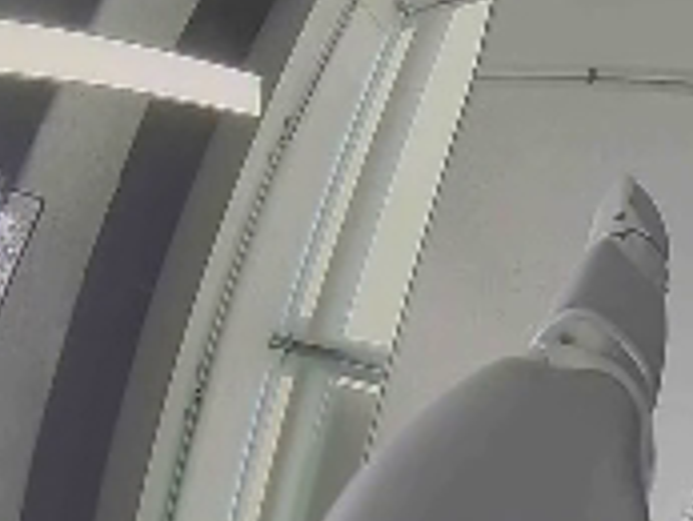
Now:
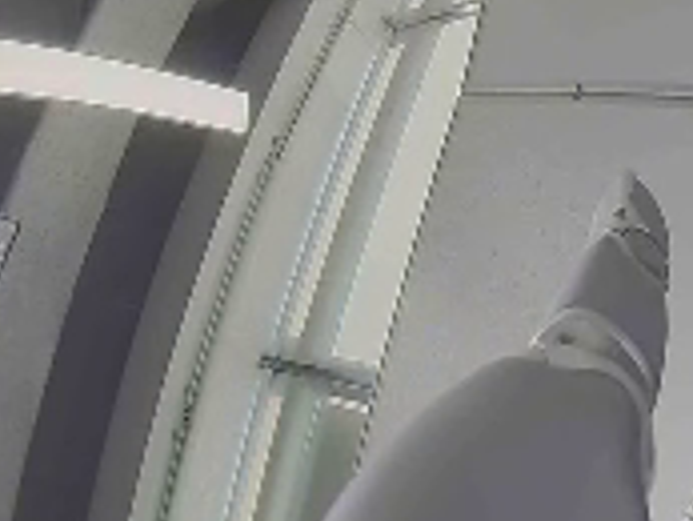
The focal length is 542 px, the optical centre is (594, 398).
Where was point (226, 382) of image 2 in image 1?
[238, 361]
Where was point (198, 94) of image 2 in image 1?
[210, 76]
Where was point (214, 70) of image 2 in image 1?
[226, 52]
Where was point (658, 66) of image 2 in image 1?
[671, 52]
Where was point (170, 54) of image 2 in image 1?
[182, 36]
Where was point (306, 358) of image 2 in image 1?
[315, 338]
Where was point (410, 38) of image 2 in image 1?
[422, 21]
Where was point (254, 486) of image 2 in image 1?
[264, 465]
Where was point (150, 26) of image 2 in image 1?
[162, 8]
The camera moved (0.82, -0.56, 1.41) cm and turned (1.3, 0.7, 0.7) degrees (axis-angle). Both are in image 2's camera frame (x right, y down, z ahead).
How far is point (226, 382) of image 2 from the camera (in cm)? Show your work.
In image 1: (238, 361)
Lens distortion: too large to triangulate
Estimated depth ≈ 161.2 cm
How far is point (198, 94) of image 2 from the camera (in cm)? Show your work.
In image 1: (210, 76)
Lens distortion: too large to triangulate
Estimated depth ≈ 119.4 cm
